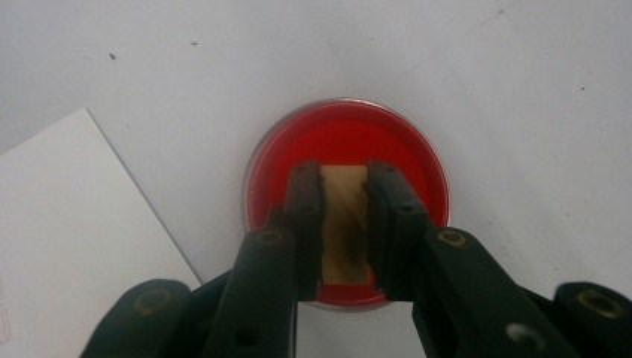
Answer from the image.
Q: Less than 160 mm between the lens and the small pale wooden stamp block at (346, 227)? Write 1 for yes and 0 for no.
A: 1
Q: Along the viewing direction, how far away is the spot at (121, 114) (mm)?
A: 129 mm
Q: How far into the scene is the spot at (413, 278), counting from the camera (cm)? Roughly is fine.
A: 8 cm
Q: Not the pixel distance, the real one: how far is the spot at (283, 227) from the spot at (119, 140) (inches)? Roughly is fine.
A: 4 in
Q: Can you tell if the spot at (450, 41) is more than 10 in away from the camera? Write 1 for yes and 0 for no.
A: 0
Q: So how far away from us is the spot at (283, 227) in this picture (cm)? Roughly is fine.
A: 8 cm
